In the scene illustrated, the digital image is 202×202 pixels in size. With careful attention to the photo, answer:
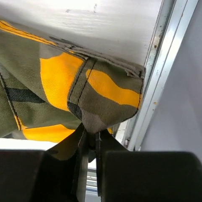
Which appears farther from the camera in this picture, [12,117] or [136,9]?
[12,117]

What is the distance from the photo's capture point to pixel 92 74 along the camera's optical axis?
0.446 ft

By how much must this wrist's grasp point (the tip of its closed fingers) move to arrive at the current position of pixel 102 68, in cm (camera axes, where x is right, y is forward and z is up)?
(0.8, -0.7, 4.7)

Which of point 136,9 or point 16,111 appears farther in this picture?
point 16,111

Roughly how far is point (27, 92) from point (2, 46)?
0.153 ft

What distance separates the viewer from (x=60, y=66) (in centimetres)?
14.1

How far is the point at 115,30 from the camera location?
0.146 meters

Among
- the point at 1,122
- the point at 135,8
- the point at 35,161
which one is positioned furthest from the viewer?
the point at 1,122

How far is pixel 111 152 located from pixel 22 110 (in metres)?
0.157

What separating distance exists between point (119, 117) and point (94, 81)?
3.5cm

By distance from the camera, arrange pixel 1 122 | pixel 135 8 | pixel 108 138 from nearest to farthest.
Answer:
pixel 108 138 < pixel 135 8 < pixel 1 122

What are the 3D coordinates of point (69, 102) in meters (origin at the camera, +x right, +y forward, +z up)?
(-0.024, 0.126, -0.001)

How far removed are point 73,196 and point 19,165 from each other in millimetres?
40

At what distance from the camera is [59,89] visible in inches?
5.46

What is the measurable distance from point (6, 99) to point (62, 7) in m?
0.102

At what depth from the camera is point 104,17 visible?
0.140 m

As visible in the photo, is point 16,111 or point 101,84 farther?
point 16,111

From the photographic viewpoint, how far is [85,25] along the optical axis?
0.479 ft

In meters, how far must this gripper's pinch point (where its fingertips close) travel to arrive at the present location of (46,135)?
0.085

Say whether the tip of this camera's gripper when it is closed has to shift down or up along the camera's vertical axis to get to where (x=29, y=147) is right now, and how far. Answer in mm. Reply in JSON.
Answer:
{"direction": "down", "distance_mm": 61}

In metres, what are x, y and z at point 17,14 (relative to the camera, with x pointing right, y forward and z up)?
(-0.074, 0.146, 0.077)

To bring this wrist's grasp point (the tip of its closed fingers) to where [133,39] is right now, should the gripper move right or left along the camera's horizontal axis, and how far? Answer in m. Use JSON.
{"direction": "right", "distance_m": 0.036}

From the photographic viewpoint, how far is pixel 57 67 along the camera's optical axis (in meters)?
0.141

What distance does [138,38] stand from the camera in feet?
0.487

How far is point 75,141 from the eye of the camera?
89 mm

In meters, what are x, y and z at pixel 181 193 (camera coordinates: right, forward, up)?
(0.014, 0.028, -0.016)

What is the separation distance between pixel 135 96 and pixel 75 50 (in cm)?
6.8
